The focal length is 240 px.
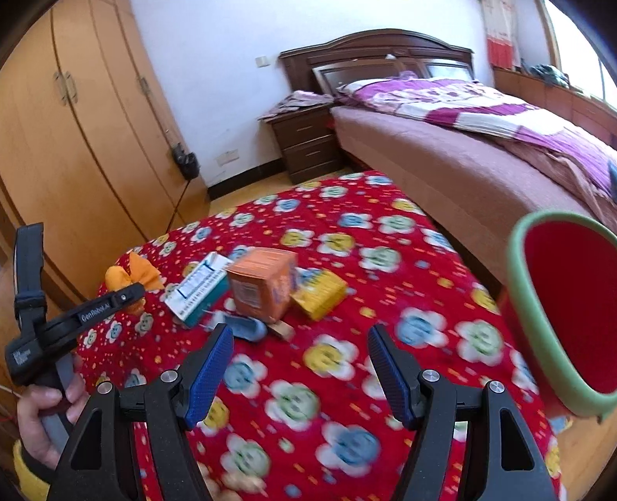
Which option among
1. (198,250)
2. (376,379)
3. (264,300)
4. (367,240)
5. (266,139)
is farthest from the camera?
(266,139)

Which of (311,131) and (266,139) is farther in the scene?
(266,139)

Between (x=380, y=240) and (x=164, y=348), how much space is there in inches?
10.43

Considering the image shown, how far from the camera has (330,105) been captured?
4.778ft

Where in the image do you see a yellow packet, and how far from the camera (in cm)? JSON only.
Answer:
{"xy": [320, 292], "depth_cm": 19.9}

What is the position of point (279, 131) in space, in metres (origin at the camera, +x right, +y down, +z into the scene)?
(-0.189, -0.794, 1.455)

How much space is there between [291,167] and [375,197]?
142.1cm

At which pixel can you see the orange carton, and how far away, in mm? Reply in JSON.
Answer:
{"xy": [263, 282], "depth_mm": 178}

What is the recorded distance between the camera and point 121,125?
2.278 ft

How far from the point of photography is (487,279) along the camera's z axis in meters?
0.640

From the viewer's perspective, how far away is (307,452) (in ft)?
0.388

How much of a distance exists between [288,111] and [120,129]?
42.50 inches

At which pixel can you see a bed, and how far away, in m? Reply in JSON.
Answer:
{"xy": [464, 146], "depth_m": 0.653}

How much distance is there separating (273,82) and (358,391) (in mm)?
1968

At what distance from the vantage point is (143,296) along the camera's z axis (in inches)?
8.40

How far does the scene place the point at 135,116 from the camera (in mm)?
828

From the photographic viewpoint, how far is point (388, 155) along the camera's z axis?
1034 mm

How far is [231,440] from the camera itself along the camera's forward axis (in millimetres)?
132

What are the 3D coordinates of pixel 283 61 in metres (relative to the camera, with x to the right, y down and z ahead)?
(-0.176, -1.444, 1.410)

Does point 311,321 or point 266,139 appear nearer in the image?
point 311,321
